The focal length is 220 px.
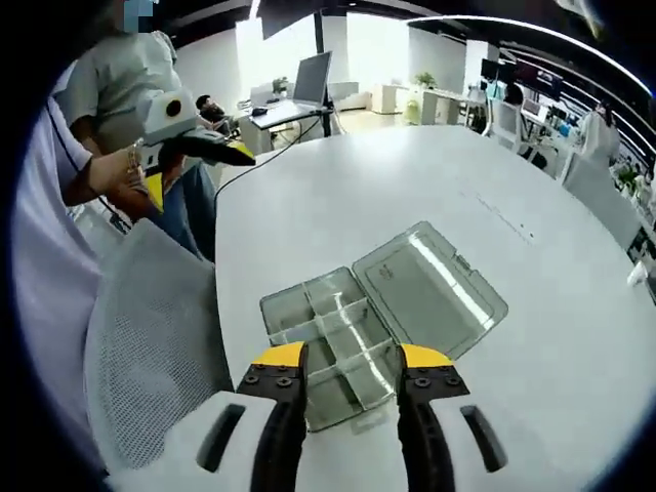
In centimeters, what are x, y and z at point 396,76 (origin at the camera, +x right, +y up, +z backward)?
(117.0, 386.1, -357.0)

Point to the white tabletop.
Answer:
[410, 196]

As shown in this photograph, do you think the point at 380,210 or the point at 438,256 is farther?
the point at 380,210

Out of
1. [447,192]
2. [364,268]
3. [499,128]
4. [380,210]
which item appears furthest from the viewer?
[499,128]

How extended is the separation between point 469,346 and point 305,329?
0.17 m

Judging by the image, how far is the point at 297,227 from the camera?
0.39m

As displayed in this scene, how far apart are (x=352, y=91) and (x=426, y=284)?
2343 mm

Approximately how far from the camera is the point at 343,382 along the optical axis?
20.7 cm

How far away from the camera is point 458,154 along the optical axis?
635mm

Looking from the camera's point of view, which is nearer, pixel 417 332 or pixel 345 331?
pixel 417 332

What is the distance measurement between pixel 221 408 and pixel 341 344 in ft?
0.68

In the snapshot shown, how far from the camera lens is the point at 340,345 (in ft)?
0.78

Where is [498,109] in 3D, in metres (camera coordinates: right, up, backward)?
(1.475, 1.335, -1.322)

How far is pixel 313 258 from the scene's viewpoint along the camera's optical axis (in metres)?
0.34

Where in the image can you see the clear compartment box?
(328,343)

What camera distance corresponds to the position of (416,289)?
0.23 m

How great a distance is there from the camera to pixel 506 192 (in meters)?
0.47

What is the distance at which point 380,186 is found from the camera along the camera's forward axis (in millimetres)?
478

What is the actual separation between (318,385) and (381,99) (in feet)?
15.38
